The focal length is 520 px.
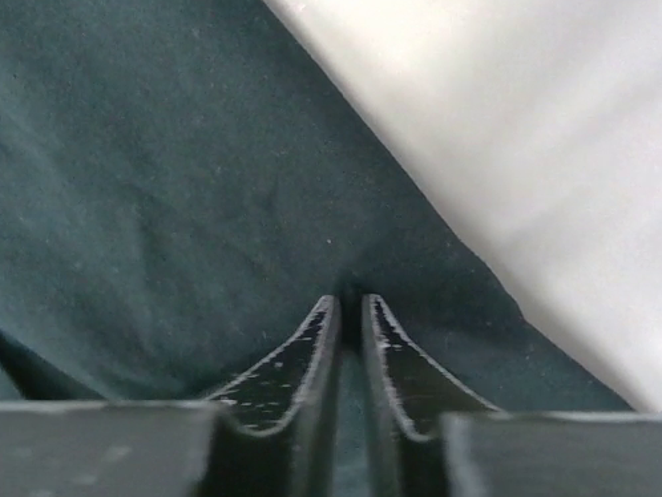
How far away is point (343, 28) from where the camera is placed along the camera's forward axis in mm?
120

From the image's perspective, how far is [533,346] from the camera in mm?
149

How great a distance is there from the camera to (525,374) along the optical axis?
0.153 metres

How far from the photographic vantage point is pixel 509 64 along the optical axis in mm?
119

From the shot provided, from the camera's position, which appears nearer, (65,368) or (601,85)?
(601,85)

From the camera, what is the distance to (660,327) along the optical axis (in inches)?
5.74

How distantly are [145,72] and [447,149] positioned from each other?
77 mm

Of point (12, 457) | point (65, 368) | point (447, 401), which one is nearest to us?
point (12, 457)

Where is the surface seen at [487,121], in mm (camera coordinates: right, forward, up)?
(39, 125, 31)

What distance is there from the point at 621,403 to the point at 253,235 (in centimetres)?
12.3

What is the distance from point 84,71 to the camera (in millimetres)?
129

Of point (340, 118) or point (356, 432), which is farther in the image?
point (356, 432)

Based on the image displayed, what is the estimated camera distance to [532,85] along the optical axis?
0.394 ft

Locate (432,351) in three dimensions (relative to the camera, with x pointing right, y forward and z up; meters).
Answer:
(0.030, 0.152, -0.030)

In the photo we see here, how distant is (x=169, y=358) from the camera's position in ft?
0.542

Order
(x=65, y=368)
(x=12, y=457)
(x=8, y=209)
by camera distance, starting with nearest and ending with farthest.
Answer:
(x=12, y=457)
(x=8, y=209)
(x=65, y=368)

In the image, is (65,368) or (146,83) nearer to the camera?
(146,83)

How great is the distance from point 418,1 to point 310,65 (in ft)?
0.094

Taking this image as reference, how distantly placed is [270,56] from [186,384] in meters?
0.104

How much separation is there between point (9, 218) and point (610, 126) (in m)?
0.162

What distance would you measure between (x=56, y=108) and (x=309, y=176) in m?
0.065

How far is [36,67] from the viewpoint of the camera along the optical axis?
0.423ft

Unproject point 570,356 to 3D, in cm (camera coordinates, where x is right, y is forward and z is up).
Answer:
(7.3, 15.4, -3.3)
